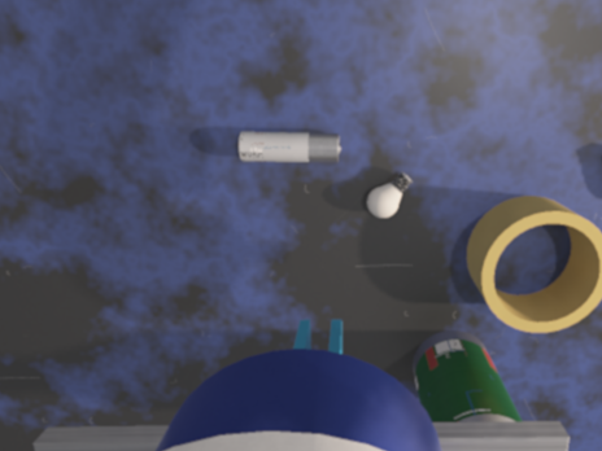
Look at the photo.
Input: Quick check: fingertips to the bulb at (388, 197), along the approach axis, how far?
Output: 21.1 centimeters
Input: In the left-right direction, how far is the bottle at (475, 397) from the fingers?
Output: 9.2 centimeters right
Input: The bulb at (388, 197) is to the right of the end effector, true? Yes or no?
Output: yes
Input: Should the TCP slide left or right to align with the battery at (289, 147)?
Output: left
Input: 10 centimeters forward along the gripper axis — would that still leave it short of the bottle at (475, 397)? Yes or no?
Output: yes
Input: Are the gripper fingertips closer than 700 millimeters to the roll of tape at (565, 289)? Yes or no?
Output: yes
